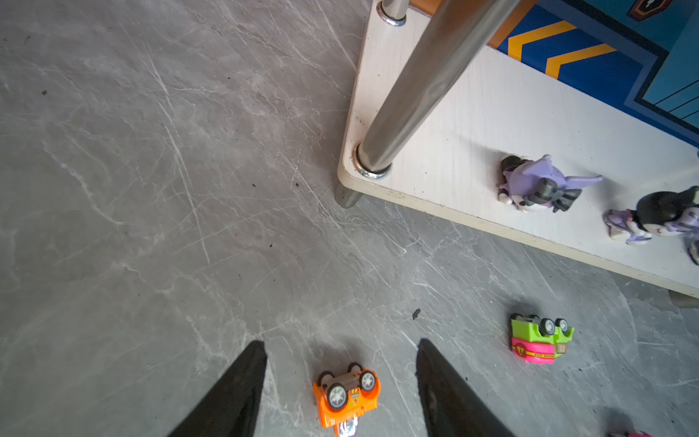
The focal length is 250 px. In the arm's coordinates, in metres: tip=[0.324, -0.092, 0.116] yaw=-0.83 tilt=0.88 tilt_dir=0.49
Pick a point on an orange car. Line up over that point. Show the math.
Orange car: pixel (348, 393)
Spot straight below the gripper: (298, 336)
Gap right in the picture ≈ 0.029 m
Gap up in the picture ≈ -0.031 m
Picture right, in the arm's axes = (cos(yaw), sin(yaw)) = (cos(-0.83), sin(-0.83)) = (0.675, -0.738)
Picture up, in the arm's axes = (-sin(yaw), cos(yaw)) = (0.738, 0.675)
Move = gap right × picture right + gap up × picture up = 0.029 × (0.675, -0.738) + (-0.031) × (0.738, 0.675) = (-0.003, -0.042) m
Target = tip + move = (0.324, -0.092) + (-0.003, -0.042) = (0.321, -0.134) m
Length of the move = √((-0.003)² + (-0.042)²) = 0.042 m
Lined up before the move (within 0.02 m)? 0.042 ≥ 0.02, so no
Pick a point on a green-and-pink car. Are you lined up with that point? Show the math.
Green-and-pink car: pixel (542, 337)
Spot straight below the gripper: (298, 336)
Gap right in the picture ≈ 0.213 m
Gap up in the picture ≈ -0.004 m
Picture right, in the arm's axes = (cos(yaw), sin(yaw)) = (cos(-0.83), sin(-0.83)) = (0.675, -0.738)
Picture up, in the arm's axes = (-sin(yaw), cos(yaw)) = (0.738, 0.675)
Move = gap right × picture right + gap up × picture up = 0.213 × (0.675, -0.738) + (-0.004) × (0.738, 0.675) = (0.141, -0.160) m
Target = tip + move = (0.324, -0.092) + (0.141, -0.160) = (0.465, -0.252) m
Length of the move = √(0.141² + (-0.160)²) = 0.213 m
Lined up (within 0.02 m)? 0.213 ≥ 0.02, so no
